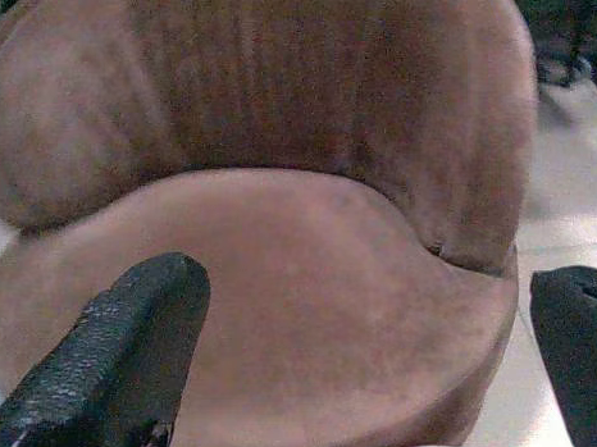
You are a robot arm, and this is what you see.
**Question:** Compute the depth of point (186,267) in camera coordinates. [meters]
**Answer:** roughly 0.096 m

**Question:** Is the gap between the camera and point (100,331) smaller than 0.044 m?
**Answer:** no

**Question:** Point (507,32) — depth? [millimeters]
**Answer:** roughly 591 mm

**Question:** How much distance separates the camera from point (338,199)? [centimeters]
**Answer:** roughly 80.0 cm

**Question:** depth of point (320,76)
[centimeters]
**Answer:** roughly 78.7 cm

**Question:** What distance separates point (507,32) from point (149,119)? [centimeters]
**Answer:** roughly 56.1 cm

